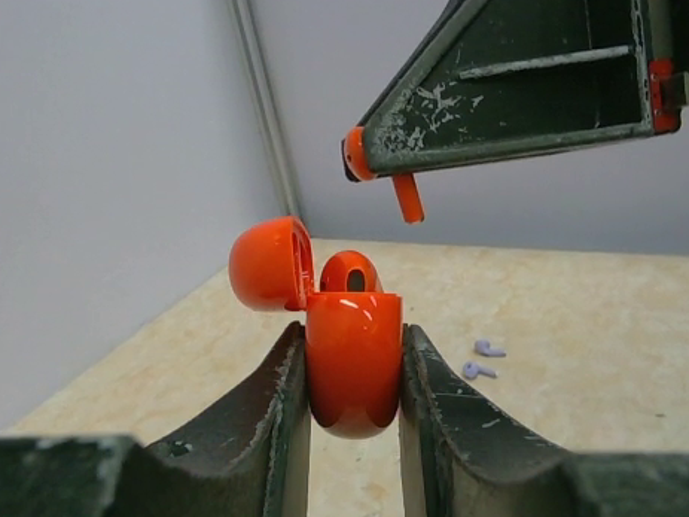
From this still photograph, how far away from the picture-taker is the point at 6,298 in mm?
630

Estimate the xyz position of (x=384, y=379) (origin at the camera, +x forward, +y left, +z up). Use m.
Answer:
(0.116, -0.008, -0.024)

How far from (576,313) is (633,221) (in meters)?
0.219

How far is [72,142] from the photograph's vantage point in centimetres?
68.1

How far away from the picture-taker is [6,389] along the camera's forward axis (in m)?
0.636

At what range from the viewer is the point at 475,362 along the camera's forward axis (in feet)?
1.862

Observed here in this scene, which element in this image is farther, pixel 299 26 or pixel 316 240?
pixel 316 240

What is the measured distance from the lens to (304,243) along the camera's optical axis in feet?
0.424

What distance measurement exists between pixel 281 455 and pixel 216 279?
2.662 feet

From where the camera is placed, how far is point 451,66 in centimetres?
15.9

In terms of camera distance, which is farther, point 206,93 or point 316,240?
point 316,240

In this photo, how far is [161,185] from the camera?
79.8 centimetres

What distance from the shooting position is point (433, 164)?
16.0 cm

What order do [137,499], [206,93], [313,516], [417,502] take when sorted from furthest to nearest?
1. [206,93]
2. [313,516]
3. [417,502]
4. [137,499]

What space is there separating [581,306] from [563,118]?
506mm

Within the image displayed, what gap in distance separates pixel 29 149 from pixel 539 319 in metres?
0.584

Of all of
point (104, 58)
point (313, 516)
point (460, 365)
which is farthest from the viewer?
point (104, 58)

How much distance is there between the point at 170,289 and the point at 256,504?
31.27 inches

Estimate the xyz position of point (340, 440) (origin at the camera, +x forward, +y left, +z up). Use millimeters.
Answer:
(514, 4, -161)

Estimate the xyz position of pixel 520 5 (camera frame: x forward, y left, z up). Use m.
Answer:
(0.162, -0.049, 0.071)

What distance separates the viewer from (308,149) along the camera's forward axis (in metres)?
0.961

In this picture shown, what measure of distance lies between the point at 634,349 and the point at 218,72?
0.674 m
